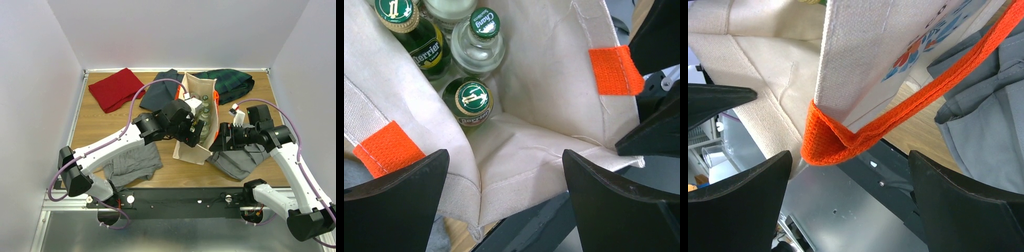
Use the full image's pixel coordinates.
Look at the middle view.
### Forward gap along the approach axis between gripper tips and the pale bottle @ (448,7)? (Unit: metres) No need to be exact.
0.16 metres

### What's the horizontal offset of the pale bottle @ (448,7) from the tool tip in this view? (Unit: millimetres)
left by 65 millimetres

